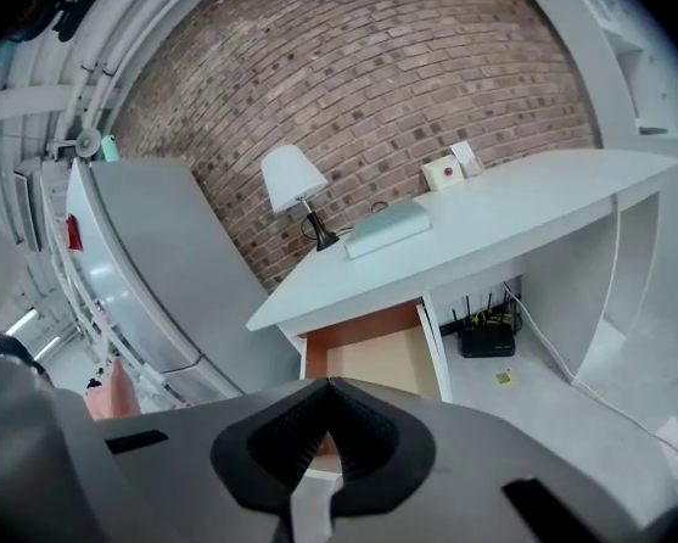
Q: Tell which is farther away: the white lamp at 291,175 or the router at 488,331. Use a full sentence.
A: For the white lamp at 291,175 versus the router at 488,331, the deeper object is the router.
Q: Is point 424,210 further away from the camera than point 255,222?
A: Nope
Q: What's the depth of point 407,397 in this frame? Tell me briefly.
A: Measured from the camera, point 407,397 is 7.7 centimeters away.
Q: Which one is farther, camera-wise: point 323,235 or point 233,196? Use a full sentence.
A: As for point 323,235 and point 233,196, the farther away is point 233,196.
